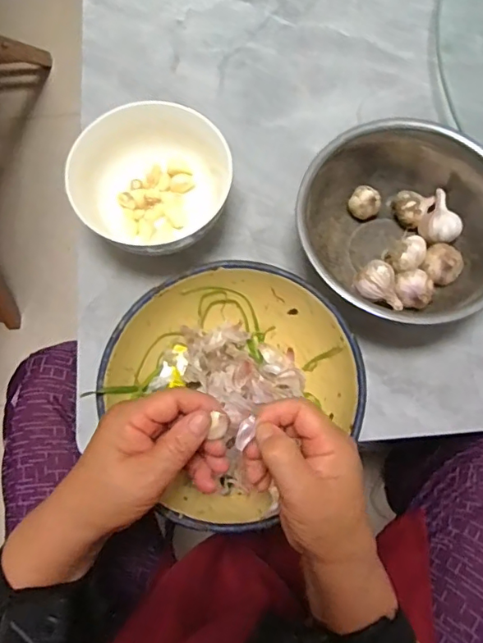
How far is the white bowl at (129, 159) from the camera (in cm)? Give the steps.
Opposite edges: (64, 177), (233, 177)
Real size ~ 15.3 cm
Size in pixels = 233 - 64 = 169 px
Focal length ~ 520 px
Distance = focal length * real size / size in pixels = 520 * 15.3 / 169 = 47.1 cm
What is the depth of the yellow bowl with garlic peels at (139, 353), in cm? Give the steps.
Opposite edges: (230, 260), (230, 532)
Real size ~ 21.8 cm
Size in pixels = 532 - 260 = 272 px
Distance = focal length * real size / size in pixels = 520 * 21.8 / 272 = 41.7 cm
